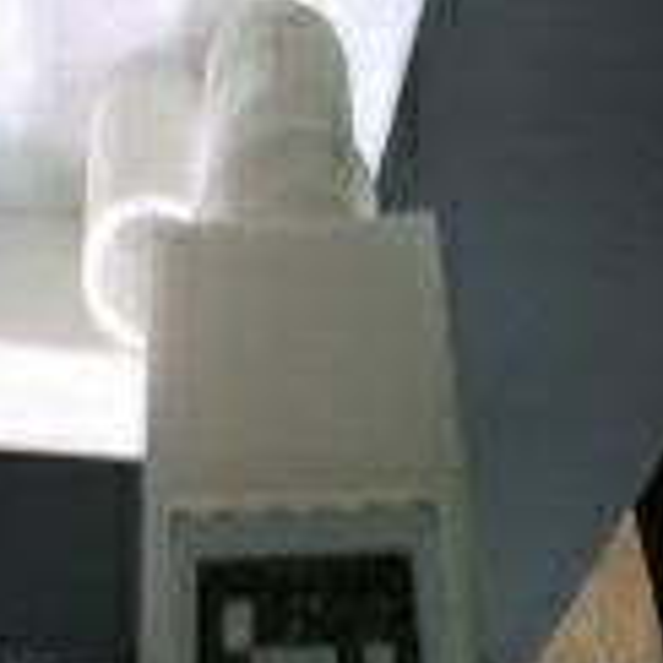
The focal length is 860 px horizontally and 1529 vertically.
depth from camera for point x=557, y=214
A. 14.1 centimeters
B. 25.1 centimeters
B. 25.1 centimeters
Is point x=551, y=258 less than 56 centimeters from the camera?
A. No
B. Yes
B. Yes
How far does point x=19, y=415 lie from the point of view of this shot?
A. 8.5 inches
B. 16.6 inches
A. 8.5 inches
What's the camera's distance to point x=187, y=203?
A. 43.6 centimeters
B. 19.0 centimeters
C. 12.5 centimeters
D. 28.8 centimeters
B. 19.0 centimeters
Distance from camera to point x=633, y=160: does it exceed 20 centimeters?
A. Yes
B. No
A. Yes
